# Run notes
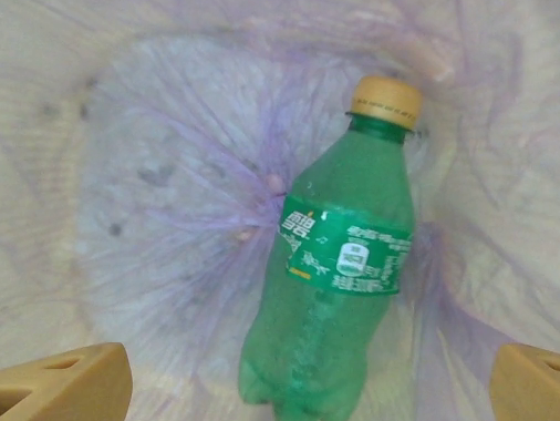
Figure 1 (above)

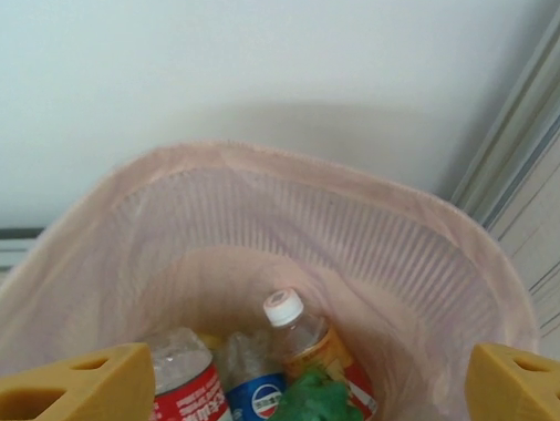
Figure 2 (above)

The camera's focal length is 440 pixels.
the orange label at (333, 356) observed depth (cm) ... 35.3
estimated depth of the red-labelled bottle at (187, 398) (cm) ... 29.3
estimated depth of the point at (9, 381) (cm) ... 7.6
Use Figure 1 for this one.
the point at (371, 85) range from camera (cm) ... 18.2
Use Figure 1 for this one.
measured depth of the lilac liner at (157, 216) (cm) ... 24.3
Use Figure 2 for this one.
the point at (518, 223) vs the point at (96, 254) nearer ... point at (96, 254)
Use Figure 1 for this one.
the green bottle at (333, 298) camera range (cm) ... 16.9
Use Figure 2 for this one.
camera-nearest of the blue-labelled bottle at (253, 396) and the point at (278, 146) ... blue-labelled bottle at (253, 396)
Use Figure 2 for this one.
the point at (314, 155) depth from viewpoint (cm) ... 56.3
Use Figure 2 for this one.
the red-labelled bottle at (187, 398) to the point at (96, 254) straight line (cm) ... 11.3
